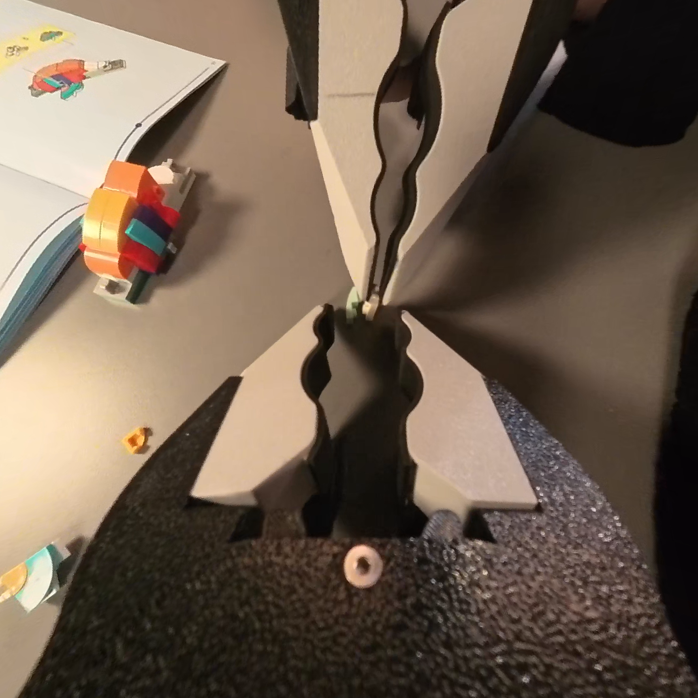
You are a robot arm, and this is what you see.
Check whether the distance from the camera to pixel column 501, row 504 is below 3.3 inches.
yes

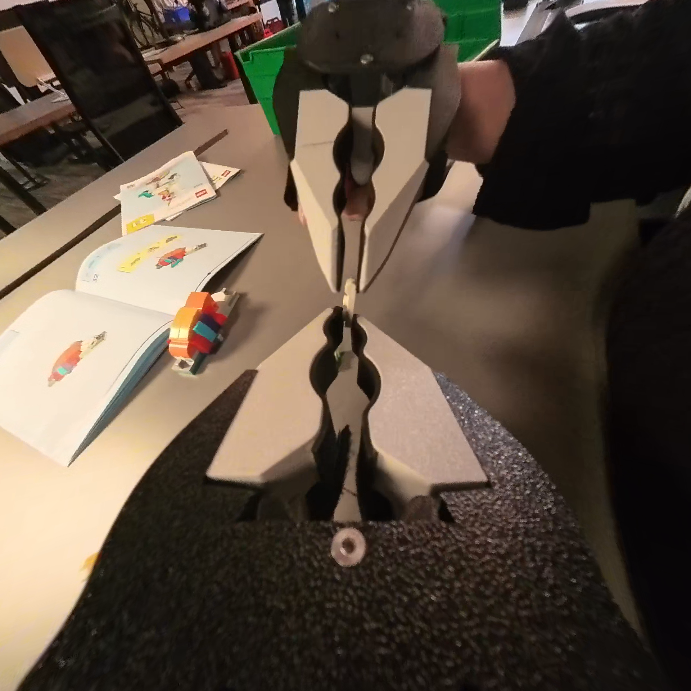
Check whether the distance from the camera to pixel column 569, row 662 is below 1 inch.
no

